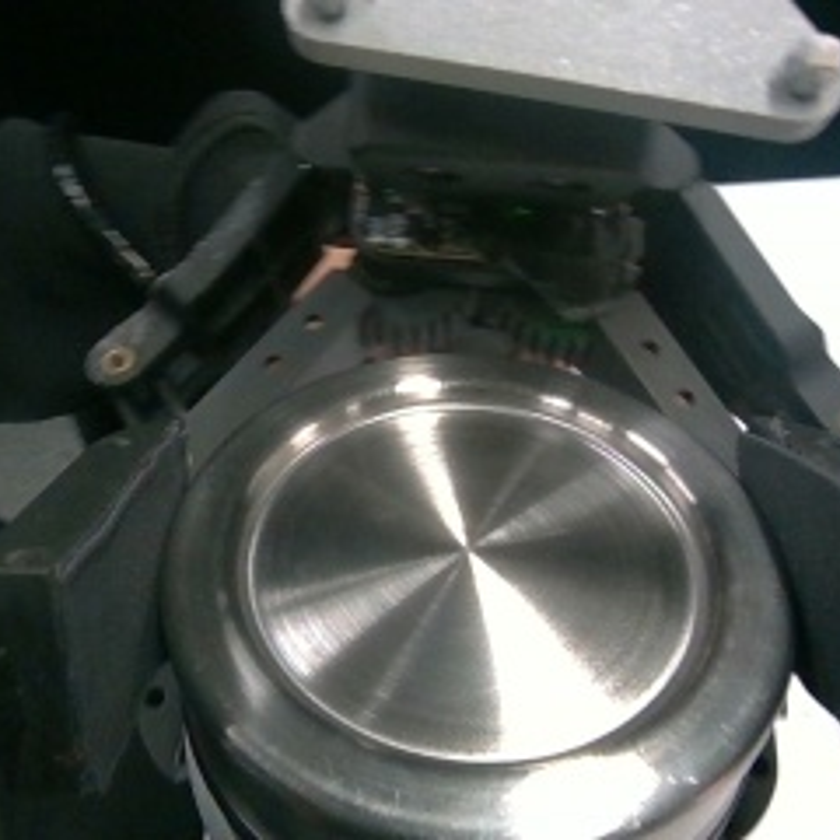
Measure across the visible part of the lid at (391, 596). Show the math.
Physical span ≈ 6.4 cm
Opposite edges: (166, 596), (782, 596)
Apparent span = 782 − 166 = 616 px
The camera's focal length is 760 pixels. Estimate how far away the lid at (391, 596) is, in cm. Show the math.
Depth = focal length × physical span / apparent span = 760 × 6.4 / 616 = 7.9 cm
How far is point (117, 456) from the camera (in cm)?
8.4
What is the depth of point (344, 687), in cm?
7.3
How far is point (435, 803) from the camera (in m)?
0.065
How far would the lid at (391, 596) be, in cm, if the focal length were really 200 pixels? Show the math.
Depth = focal length × physical span / apparent span = 200 × 6.4 / 616 = 2.1 cm
